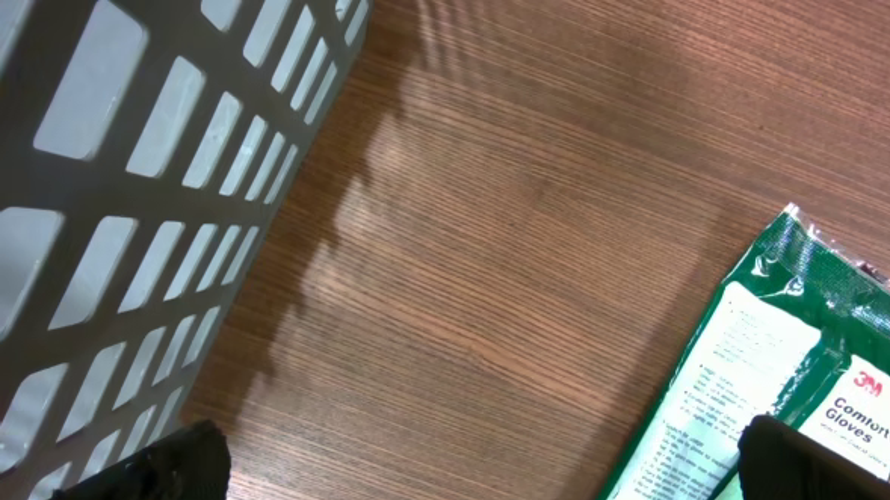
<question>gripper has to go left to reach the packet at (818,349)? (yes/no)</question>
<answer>no</answer>
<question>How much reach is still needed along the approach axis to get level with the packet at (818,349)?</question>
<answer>5.2 inches</answer>
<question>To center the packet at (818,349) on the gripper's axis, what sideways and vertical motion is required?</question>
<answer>right by 6.6 inches, down by 2.8 inches</answer>
